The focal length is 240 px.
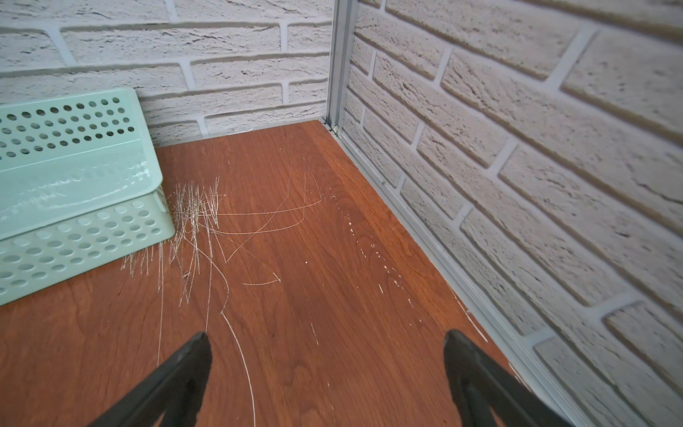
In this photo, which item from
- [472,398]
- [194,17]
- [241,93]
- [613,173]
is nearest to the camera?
[472,398]

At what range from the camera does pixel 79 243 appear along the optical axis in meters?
0.24

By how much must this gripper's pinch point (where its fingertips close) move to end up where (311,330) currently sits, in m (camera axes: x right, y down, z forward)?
(-0.022, 0.067, 0.157)

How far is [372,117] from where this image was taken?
0.46 meters

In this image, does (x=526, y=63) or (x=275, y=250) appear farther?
(x=275, y=250)

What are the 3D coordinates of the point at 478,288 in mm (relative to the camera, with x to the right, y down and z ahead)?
(202, 100, 329)

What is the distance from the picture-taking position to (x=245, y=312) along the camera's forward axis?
25.7 centimetres

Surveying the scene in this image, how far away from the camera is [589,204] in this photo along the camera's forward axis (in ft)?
0.68

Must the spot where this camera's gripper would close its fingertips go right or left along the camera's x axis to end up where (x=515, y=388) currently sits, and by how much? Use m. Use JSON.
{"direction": "right", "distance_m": 0.049}

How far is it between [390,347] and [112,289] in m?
0.30

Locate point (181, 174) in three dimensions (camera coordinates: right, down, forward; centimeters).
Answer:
(-24.0, -5.3, 38.3)

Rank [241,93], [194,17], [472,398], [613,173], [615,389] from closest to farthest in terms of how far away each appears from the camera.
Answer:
[472,398] → [613,173] → [615,389] → [194,17] → [241,93]

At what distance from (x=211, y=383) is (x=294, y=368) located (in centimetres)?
7.4

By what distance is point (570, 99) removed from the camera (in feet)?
0.66

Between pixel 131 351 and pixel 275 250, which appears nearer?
pixel 131 351

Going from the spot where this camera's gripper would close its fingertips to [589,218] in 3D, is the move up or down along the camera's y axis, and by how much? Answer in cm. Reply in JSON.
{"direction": "up", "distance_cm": 4.4}

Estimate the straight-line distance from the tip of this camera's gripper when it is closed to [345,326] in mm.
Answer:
176

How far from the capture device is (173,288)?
0.27 metres

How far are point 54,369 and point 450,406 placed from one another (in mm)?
358

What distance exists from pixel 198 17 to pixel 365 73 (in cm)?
28.0

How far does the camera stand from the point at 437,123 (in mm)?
328

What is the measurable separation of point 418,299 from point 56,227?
0.37m

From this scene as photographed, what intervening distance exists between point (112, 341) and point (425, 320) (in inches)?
12.57

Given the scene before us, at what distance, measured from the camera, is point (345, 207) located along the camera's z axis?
371mm

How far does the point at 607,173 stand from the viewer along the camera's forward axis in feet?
0.63

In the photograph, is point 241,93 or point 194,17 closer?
point 194,17

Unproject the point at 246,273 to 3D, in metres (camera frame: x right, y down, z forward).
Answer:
(-0.102, 0.070, 0.287)
